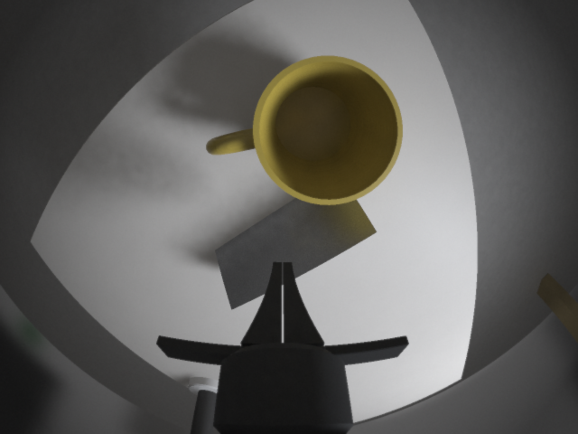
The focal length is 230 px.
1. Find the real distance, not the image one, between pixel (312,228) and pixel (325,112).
approx. 97 mm
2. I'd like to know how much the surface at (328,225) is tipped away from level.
approx. 53°
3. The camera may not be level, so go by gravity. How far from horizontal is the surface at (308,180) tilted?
approx. 87°
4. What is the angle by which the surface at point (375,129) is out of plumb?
approx. 4°
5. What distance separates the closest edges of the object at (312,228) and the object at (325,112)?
approx. 14 mm
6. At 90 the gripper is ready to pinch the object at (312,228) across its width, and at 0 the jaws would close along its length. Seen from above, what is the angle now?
approx. 35°
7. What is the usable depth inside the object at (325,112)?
approx. 74 mm
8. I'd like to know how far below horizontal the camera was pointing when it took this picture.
approx. 64°
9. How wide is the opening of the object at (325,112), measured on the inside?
approx. 75 mm
